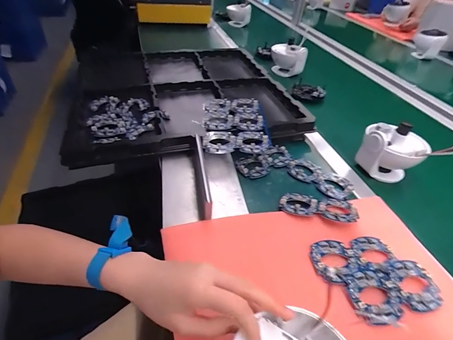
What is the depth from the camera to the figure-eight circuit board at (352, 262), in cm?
39.6
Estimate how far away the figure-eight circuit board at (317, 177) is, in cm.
54.2
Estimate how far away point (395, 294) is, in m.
0.36
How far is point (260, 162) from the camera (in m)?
0.56
